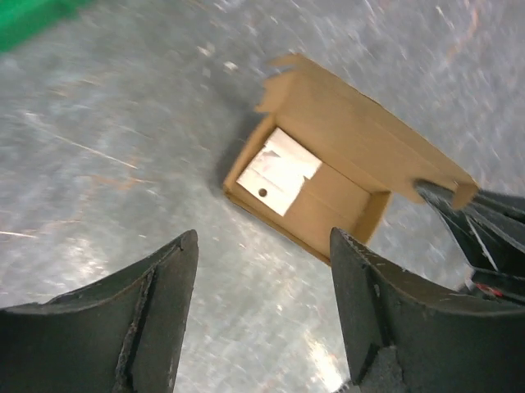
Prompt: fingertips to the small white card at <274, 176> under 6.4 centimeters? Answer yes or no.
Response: no

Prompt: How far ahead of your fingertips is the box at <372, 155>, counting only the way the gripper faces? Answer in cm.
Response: around 9.9 centimeters

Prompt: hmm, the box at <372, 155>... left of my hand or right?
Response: right

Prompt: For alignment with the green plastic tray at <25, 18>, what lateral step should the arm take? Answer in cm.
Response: left 14.3 centimeters

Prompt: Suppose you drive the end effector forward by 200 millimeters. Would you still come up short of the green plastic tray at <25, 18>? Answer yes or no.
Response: no

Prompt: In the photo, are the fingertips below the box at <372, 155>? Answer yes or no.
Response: yes

